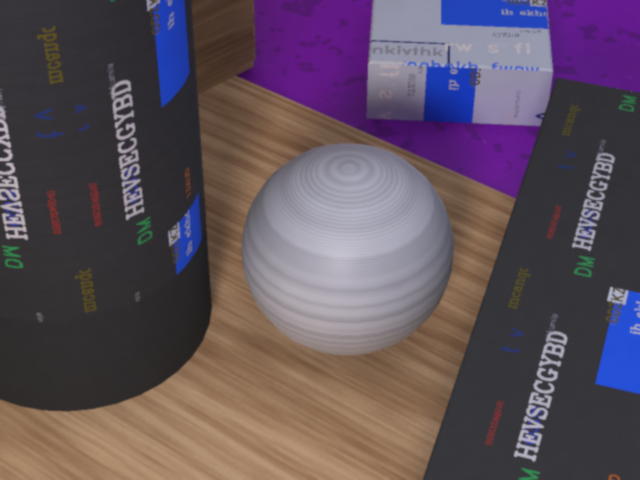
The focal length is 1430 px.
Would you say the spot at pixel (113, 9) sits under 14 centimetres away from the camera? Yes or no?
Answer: No
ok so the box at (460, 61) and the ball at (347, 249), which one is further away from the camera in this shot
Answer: box
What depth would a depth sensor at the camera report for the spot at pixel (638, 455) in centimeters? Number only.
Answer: 36.3
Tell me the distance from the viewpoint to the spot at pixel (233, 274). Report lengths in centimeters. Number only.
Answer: 49.0
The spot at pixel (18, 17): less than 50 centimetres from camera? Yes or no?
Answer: Yes
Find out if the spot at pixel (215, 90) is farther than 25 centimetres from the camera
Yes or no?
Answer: Yes
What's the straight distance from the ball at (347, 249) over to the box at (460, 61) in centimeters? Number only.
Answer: 14.8
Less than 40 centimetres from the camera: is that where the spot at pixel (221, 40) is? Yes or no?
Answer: No
